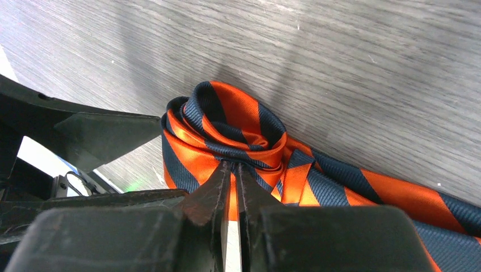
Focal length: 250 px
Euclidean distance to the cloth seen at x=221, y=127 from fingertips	1.1 in.
